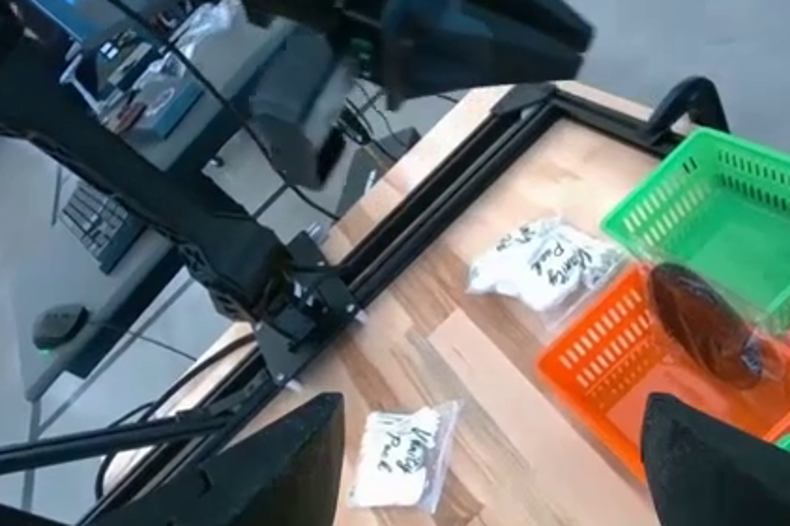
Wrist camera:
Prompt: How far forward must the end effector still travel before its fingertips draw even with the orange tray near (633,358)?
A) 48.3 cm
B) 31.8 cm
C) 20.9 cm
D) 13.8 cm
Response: B

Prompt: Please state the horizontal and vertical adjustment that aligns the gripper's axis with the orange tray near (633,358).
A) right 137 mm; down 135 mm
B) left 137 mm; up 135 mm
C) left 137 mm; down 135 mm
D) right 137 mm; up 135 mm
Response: A

